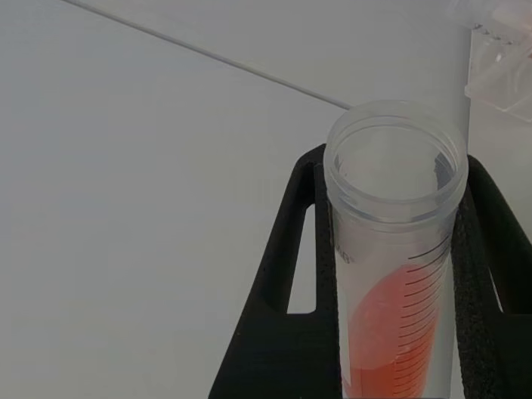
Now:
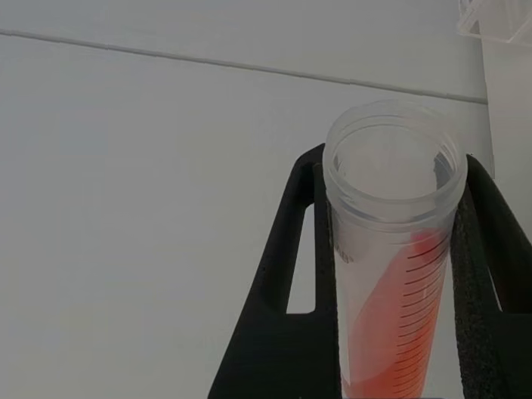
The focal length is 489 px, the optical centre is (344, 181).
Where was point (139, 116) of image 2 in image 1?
[149, 101]
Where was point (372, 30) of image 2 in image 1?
[378, 66]
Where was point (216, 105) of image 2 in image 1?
[224, 106]
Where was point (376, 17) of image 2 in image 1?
[384, 54]
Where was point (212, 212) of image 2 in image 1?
[204, 208]
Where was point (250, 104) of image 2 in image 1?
[256, 112]
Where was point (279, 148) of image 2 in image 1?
[277, 159]
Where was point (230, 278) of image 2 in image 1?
[210, 274]
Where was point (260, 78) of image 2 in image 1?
[270, 89]
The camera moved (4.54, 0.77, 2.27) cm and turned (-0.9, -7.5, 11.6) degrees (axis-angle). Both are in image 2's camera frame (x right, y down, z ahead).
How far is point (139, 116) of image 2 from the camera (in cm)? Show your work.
Same point in image 1: (149, 101)
Lens distortion: small
Corrected for the turn = (149, 101) rotated by (0.9, 7.5, -11.6) degrees = (207, 130)
Shift in x = 207 - 139 = 68 px
Pixels from centre = 207 - 344 = -137 px
Depth = (focal length · move right - pixels from centre · move ahead) / shift = (489 · 4.54 - (-137) · 2.27) / 68 = (2220.06 - (-310.99)) / 68 = 2531.05 / 68 = 37.2 cm
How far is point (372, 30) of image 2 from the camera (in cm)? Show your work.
Same point in image 1: (378, 66)
Lens distortion: small
Corrected for the turn = (378, 66) rotated by (0.9, 7.5, -11.6) degrees = (418, 45)
Shift in x = 418 - 372 = 46 px
Pixels from centre = 418 - 344 = 74 px
Depth = (focal length · move right - pixels from centre · move ahead) / shift = (489 · 4.54 - 74 · 2.27) / 46 = (2220.06 - 167.98) / 46 = 2052.08 / 46 = 44.6 cm
